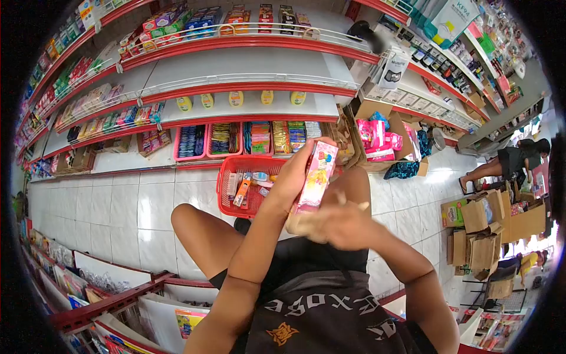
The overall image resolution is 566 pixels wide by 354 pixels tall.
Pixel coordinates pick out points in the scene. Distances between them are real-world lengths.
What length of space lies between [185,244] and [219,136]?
2.170ft

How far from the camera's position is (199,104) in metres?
0.73

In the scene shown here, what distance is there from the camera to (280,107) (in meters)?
0.80

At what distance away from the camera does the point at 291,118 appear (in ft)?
2.78

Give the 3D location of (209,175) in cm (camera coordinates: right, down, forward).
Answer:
(-45.7, -1.6, 100.4)

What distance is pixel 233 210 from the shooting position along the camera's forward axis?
3.191 ft

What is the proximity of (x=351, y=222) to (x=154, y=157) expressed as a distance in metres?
1.10

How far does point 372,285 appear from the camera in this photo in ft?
3.22

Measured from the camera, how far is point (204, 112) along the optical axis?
2.425 feet

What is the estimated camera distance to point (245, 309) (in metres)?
0.25

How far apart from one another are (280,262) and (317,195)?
0.45 m

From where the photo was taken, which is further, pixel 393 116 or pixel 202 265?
pixel 393 116

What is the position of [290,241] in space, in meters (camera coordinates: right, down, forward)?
(0.014, 0.232, 0.631)

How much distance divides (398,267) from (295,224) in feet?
0.89

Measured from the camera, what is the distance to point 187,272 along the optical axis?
2.893ft

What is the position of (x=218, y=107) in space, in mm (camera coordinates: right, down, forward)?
(-313, -324, 744)

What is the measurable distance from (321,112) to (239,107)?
15.27 inches

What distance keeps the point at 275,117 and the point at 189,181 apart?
629mm

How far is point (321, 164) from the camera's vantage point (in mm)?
279
